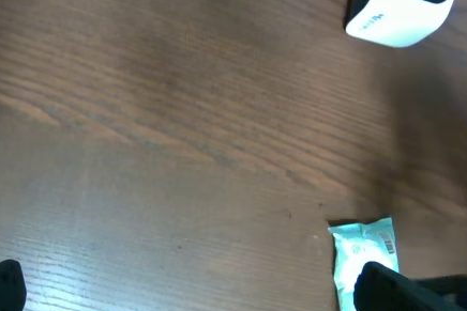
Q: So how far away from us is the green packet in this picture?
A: Depth: 39.3cm.
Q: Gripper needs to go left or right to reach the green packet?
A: I'd say right.
